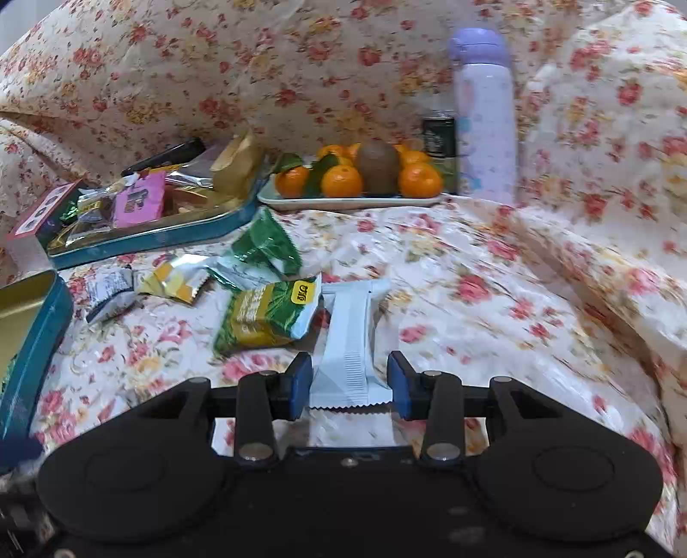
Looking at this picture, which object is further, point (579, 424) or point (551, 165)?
point (551, 165)

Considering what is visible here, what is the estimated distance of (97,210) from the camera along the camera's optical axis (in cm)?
26.7

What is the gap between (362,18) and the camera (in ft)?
0.856

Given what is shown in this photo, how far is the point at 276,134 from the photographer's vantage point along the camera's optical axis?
39.3 cm

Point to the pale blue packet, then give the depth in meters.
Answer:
(349, 339), 0.147 meters

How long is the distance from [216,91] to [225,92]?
1.3 centimetres

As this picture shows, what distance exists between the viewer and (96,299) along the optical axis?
19.8cm

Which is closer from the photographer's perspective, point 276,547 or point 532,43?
point 276,547

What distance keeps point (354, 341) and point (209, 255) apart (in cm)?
18.5

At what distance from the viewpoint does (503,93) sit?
0.245 metres

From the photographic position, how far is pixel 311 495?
45 millimetres

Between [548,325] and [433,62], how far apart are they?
0.305 metres

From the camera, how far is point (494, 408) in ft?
0.250

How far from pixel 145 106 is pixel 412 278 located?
416mm

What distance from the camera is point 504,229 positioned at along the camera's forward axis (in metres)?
0.258

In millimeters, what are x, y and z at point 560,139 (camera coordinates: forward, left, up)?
(234, -196, 133)

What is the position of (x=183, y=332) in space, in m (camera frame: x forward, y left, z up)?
(0.197, 0.116, -0.035)
